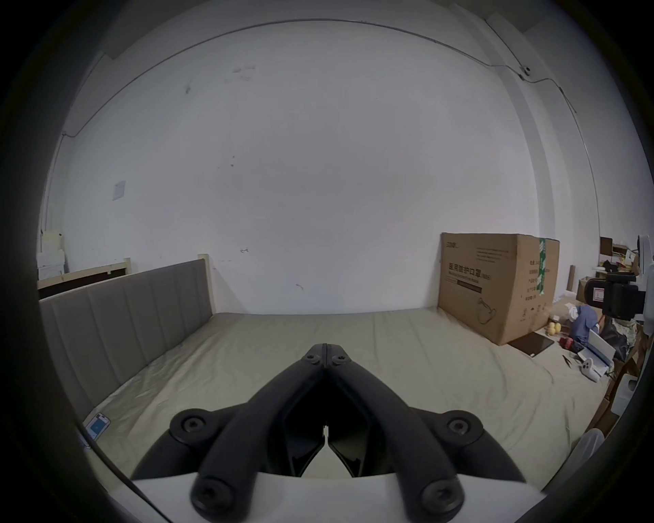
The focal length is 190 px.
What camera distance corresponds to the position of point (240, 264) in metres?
1.104

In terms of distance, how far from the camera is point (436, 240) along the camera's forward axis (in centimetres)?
111.8

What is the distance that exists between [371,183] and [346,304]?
2.441 feet

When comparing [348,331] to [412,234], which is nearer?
[348,331]

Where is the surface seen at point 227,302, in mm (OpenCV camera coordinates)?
(-647, 259, 1129)

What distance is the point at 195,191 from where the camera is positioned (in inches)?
40.53

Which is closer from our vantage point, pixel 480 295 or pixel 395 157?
pixel 480 295

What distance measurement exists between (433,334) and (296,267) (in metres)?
0.819

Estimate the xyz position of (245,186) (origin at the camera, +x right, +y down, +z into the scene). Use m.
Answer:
(-0.497, -0.457, 1.046)

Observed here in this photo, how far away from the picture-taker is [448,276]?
1.063 meters

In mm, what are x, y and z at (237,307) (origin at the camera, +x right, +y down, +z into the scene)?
(-581, 295, 1135)

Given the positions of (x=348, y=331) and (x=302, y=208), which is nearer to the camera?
(x=348, y=331)

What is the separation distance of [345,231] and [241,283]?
2.332ft

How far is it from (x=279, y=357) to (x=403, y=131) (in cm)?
144.9

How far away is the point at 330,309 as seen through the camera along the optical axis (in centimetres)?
115.2

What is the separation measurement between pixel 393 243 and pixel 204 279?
116.3 cm

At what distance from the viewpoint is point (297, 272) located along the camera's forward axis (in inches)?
44.10

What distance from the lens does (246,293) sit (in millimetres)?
1127

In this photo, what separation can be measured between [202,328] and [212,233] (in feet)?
1.904

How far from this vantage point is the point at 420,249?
1.122m

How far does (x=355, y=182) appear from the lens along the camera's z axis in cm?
106.2
